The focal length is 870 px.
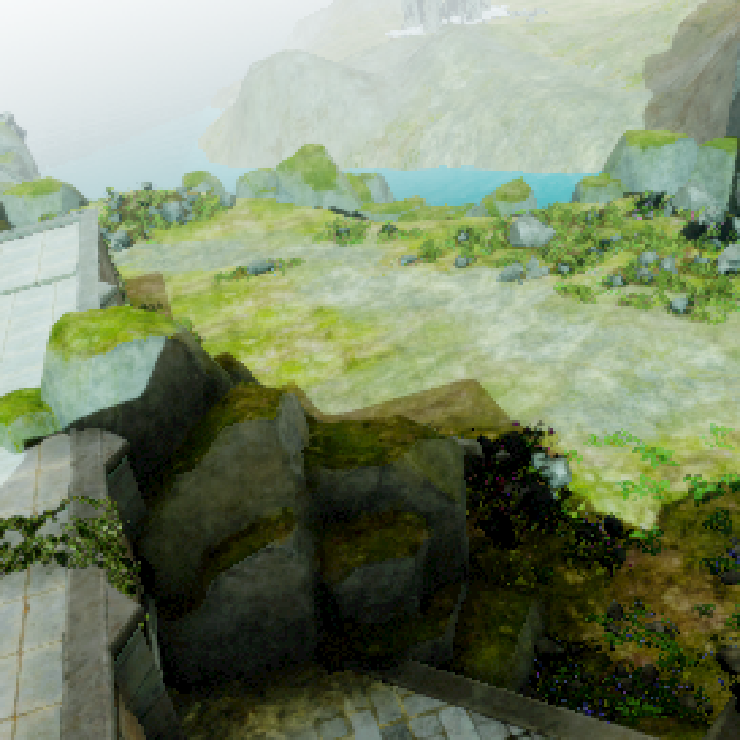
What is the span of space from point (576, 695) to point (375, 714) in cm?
416

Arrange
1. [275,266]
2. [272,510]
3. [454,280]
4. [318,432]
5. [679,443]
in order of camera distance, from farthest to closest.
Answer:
[275,266] → [454,280] → [679,443] → [318,432] → [272,510]

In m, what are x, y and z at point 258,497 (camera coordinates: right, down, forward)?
(-2.25, 2.60, 17.05)

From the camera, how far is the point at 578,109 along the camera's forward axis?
68255 millimetres

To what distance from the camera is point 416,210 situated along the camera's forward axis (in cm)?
4397

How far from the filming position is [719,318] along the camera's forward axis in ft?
90.4

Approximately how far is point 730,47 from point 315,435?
5450cm

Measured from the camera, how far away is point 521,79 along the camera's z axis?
7446 centimetres

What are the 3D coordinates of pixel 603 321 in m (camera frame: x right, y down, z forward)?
(7.27, -1.35, 28.67)

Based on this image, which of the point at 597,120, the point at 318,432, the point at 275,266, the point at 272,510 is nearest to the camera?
the point at 272,510

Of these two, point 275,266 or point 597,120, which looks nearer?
point 275,266

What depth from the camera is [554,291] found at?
31233mm

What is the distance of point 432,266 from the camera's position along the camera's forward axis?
3509cm

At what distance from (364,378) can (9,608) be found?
53.3ft

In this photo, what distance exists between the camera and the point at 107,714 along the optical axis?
410 inches

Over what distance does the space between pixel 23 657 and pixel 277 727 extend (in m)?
5.94

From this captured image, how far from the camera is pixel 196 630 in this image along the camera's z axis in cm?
1678

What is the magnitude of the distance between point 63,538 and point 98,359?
4.42 m

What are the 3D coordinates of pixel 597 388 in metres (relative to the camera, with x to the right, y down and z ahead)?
(6.33, 0.69, 25.24)

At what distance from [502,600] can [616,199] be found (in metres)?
22.9

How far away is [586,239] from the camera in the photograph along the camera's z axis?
34.5 m

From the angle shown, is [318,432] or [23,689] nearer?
[23,689]

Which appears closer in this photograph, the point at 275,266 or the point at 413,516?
the point at 413,516
